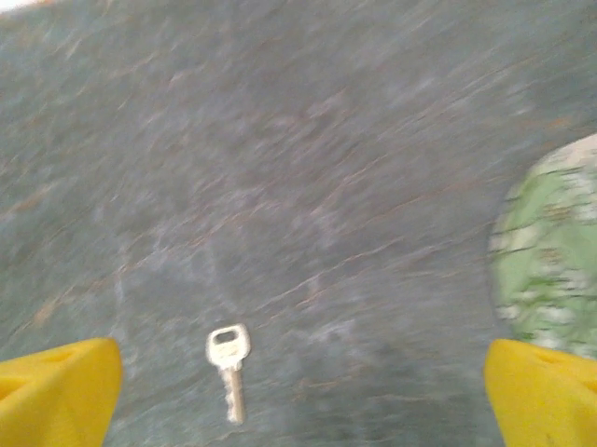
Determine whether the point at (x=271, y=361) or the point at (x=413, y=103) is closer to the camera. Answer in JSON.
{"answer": "point at (x=271, y=361)"}
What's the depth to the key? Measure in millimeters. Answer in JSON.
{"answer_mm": 212}
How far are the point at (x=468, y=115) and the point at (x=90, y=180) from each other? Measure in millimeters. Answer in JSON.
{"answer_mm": 286}
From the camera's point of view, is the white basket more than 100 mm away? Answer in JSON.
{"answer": null}
